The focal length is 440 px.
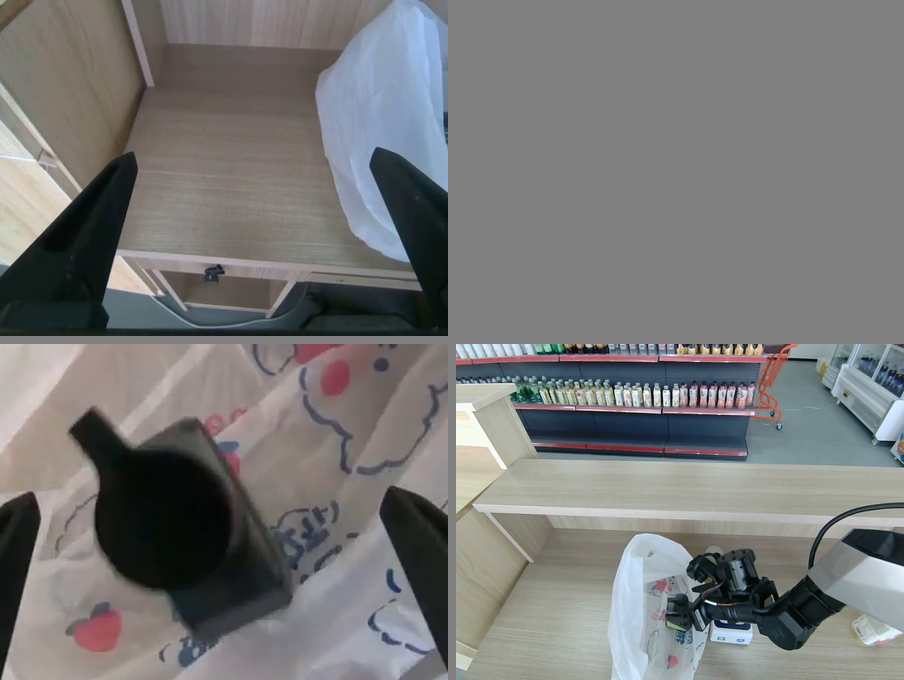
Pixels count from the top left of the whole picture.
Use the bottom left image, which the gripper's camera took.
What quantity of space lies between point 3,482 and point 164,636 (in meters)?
0.128

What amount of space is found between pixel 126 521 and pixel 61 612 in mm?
141

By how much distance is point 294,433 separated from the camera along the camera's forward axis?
215 millimetres

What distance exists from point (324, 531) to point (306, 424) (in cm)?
5.3

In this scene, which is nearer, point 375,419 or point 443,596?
point 443,596

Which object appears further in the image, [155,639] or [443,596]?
[155,639]

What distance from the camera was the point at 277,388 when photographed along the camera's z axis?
220 millimetres

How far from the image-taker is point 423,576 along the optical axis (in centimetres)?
10.3

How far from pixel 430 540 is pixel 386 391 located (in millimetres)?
123

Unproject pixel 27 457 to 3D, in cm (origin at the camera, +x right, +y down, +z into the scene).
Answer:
(-11.3, -3.2, 23.9)

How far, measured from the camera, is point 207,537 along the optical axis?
0.346ft

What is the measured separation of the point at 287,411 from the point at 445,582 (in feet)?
0.455

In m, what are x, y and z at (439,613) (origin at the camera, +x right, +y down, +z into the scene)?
(0.045, 0.022, 0.097)

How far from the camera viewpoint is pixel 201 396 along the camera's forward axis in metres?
0.230

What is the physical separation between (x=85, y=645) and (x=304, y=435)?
0.150m

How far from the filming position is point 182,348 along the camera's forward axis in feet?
0.769

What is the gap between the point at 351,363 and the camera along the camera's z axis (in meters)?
0.209

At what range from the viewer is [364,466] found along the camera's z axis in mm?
198

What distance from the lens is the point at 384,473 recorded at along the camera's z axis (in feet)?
0.626

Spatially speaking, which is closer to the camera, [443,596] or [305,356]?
[443,596]

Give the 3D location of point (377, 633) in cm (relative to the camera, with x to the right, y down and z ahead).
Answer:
(4.3, 3.5, 12.8)
